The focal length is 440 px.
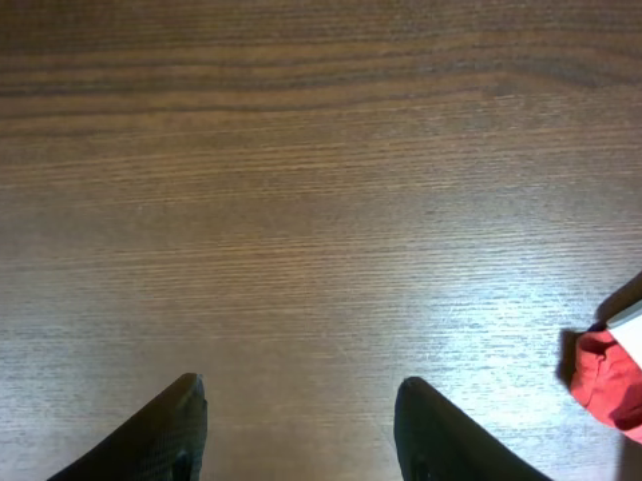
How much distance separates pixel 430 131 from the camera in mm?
209

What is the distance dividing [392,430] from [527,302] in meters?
0.107

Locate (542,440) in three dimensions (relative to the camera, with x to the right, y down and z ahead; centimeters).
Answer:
(13.1, 11.9, 26.3)

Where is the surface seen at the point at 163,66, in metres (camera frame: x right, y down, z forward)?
(-0.073, -0.081, 0.197)

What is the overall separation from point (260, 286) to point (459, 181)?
0.376 feet

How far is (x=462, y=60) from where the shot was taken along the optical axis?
0.200m

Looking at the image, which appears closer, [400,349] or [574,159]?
[574,159]

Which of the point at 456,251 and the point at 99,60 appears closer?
the point at 99,60

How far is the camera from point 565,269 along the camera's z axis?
0.757 ft

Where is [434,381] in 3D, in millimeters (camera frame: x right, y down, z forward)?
(64, 80, 249)

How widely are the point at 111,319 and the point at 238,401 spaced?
8.6 centimetres

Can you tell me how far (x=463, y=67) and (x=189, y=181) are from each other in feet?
0.460

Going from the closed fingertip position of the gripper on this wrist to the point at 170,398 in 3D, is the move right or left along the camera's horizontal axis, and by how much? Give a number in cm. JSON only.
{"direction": "left", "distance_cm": 2.2}

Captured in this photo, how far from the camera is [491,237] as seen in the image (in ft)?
0.737

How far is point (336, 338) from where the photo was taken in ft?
0.788

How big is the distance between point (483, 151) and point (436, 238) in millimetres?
48

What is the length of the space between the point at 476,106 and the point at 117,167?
176mm

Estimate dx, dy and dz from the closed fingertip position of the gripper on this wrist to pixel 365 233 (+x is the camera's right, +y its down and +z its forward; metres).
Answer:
(0.027, -0.038, 0.128)

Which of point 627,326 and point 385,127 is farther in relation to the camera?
point 627,326

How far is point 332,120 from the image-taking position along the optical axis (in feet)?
0.676

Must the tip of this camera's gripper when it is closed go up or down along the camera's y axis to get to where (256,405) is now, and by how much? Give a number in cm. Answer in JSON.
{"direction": "down", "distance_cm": 6.2}

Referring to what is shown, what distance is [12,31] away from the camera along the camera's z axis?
0.627 feet

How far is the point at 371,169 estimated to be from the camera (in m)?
0.213

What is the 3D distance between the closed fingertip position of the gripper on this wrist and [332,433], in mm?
183

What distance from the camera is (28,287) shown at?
228 millimetres
